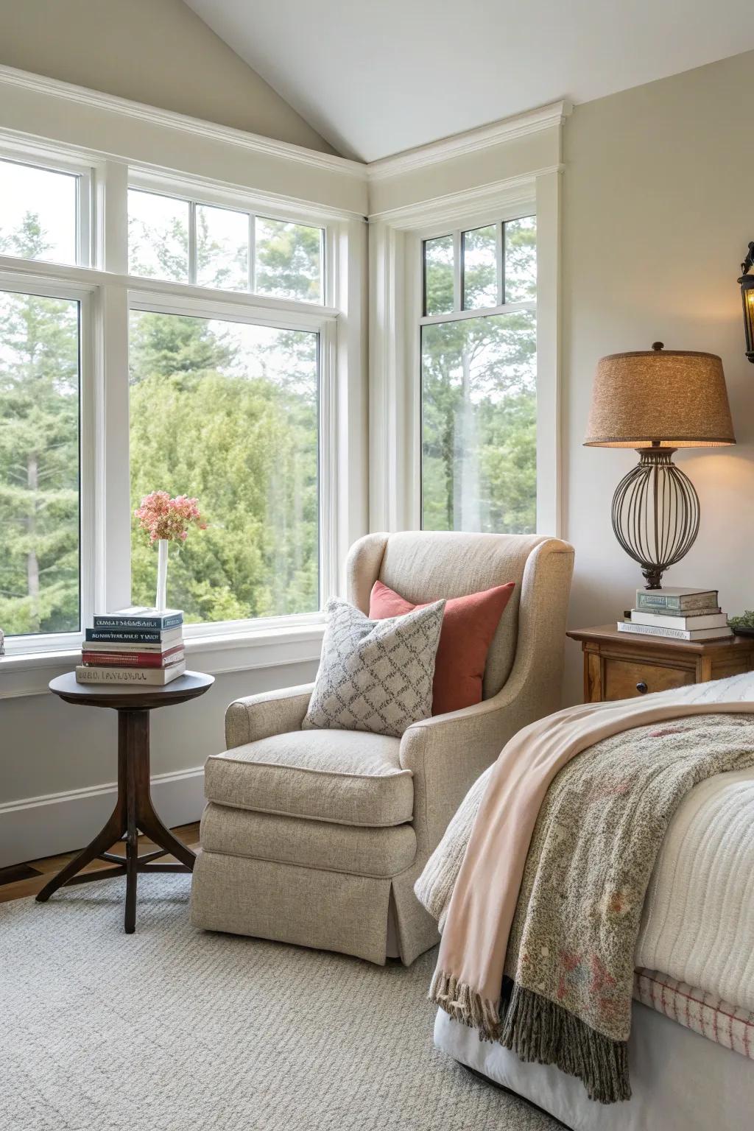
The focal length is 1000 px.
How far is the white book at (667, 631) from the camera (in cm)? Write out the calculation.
Endpoints: (616, 630), (732, 634)
Actual size ≈ 32.4 cm
Size in pixels = √((732 - 616)² + (634 - 630)²) = 116 px
Depth = focal length · actual size / size in pixels = 1000 · 32.4 / 116 = 279.3 cm
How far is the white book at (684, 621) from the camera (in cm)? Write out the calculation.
Endpoints: (629, 619), (727, 623)
Actual size ≈ 27.5 cm
Size in pixels = √((727 - 629)² + (623 - 619)²) = 98 px
Depth = focal length · actual size / size in pixels = 1000 · 27.5 / 98 = 280.6 cm
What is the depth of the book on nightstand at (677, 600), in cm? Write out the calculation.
Endpoints: (635, 601), (718, 601)
Actual size ≈ 23.5 cm
Size in pixels = 718 - 635 = 83 px
Depth = focal length · actual size / size in pixels = 1000 · 23.5 / 83 = 283.1 cm
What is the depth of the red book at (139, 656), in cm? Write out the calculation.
Endpoints: (81, 661), (183, 655)
Actual size ≈ 29.8 cm
Size in pixels = √((183 - 81)² + (661 - 655)²) = 102 px
Depth = focal length · actual size / size in pixels = 1000 · 29.8 / 102 = 292.2 cm
